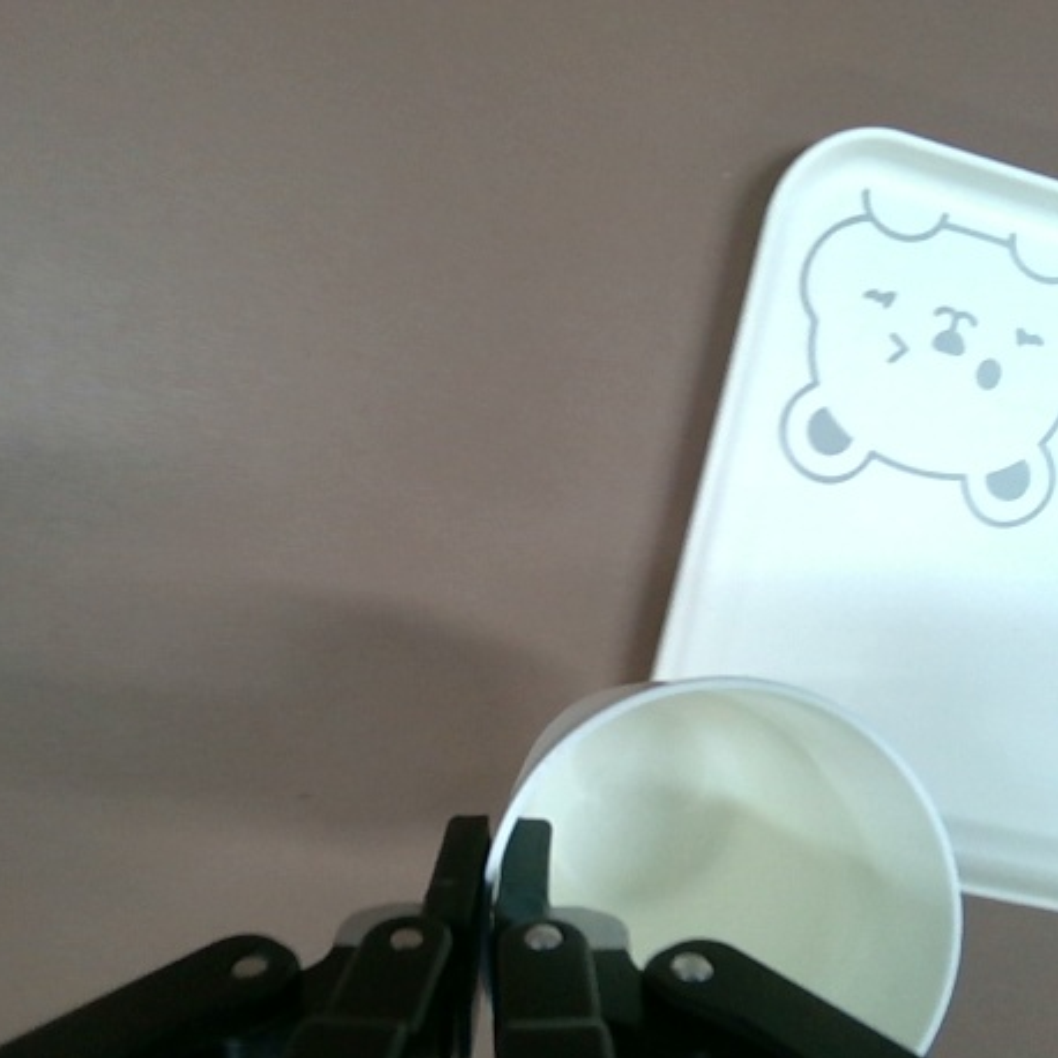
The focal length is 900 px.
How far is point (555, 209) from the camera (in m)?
0.268
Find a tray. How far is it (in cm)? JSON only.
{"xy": [989, 509], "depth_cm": 28.6}
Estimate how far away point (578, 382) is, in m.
0.272
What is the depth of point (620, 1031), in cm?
10.8
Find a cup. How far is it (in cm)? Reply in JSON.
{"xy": [726, 809], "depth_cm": 21.5}
